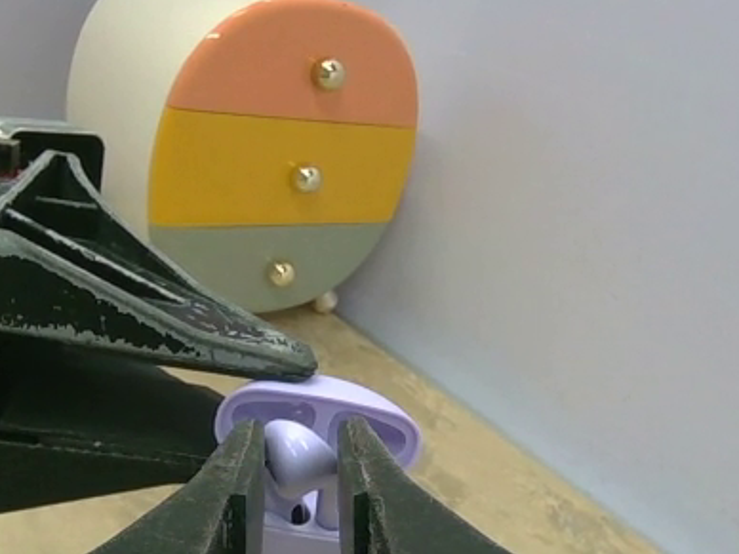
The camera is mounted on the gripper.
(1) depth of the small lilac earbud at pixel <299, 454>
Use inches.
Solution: 5.8
